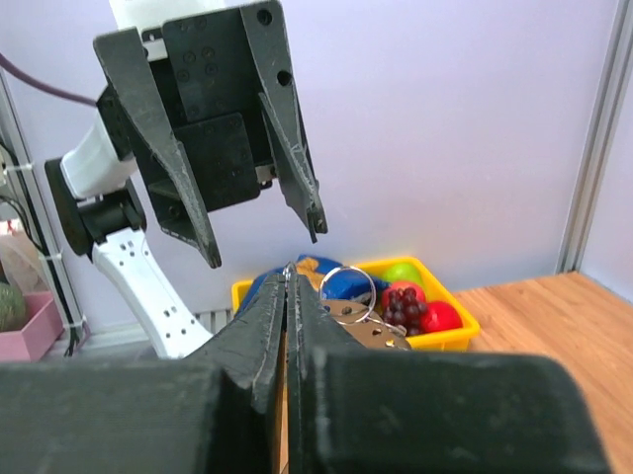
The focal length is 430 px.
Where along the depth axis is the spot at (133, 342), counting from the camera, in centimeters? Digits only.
75.4
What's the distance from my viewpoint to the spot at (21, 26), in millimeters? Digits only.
566
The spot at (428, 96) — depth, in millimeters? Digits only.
753
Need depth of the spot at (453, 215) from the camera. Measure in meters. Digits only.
0.861
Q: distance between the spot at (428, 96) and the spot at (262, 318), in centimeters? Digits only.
73.4
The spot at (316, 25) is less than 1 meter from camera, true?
Yep.
